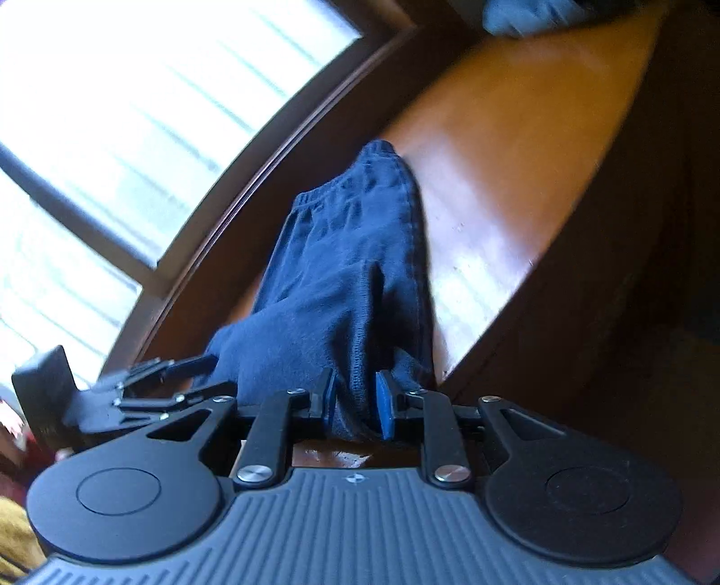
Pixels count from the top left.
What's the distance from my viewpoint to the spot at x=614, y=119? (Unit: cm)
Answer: 16.8 cm
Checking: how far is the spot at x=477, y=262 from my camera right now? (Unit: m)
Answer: 0.199 m
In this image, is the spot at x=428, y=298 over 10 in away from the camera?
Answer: no
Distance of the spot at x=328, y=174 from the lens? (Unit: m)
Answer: 0.513 m
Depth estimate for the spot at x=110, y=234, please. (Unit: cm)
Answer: 51.1 cm
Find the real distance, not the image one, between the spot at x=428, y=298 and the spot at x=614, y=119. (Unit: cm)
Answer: 20.2 cm
